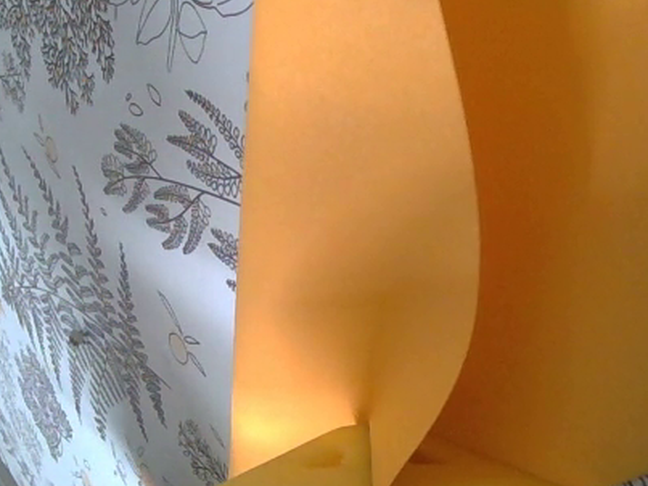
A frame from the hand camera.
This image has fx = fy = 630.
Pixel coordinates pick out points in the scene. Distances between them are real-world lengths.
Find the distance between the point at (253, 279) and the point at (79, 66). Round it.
3 in
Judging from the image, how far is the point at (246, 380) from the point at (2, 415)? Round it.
13 in
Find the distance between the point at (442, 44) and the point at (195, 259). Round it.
3 in
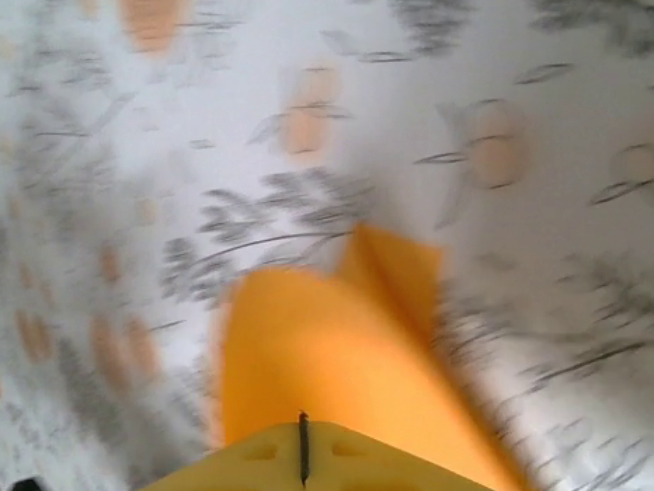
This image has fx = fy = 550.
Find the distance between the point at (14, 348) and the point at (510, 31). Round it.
17 in
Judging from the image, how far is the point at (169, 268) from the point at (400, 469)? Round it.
5 in
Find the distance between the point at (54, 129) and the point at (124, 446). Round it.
6 in
